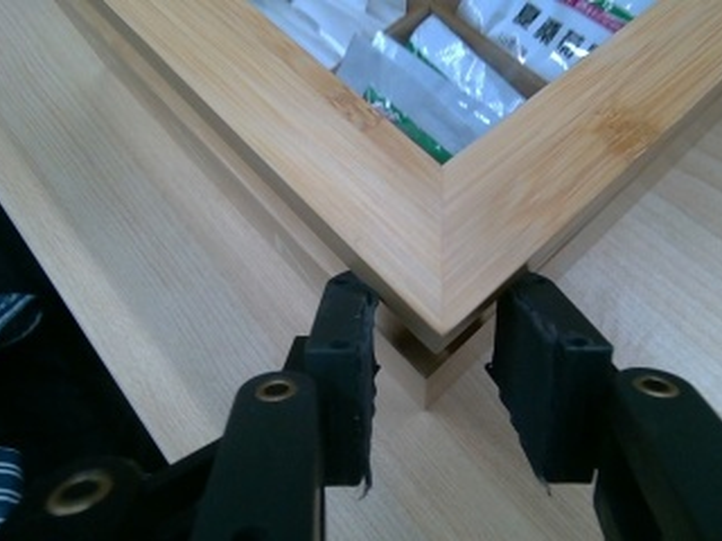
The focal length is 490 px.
Operator: Compare pixel (353, 102) with pixel (50, 52): which one is closer to the camera?
Robot: Of pixel (353, 102) and pixel (50, 52), the shallower in depth is pixel (353, 102).
Operator: Compare pixel (425, 269) with pixel (641, 251): which one is closer to the camera?
Robot: Of pixel (425, 269) and pixel (641, 251), the shallower in depth is pixel (425, 269).
Operator: Compare pixel (53, 120) with pixel (438, 282): which one is closer to the camera?
Robot: Of pixel (53, 120) and pixel (438, 282), the shallower in depth is pixel (438, 282).
Operator: Estimate the real-world distance between pixel (152, 158) and pixel (438, 282).
Robot: The Euclidean distance from pixel (152, 158) to pixel (438, 282) measures 19.1 centimeters.
Operator: Let me know the depth of pixel (152, 158).
Robot: From the lens, pixel (152, 158) is about 22.9 centimeters away.
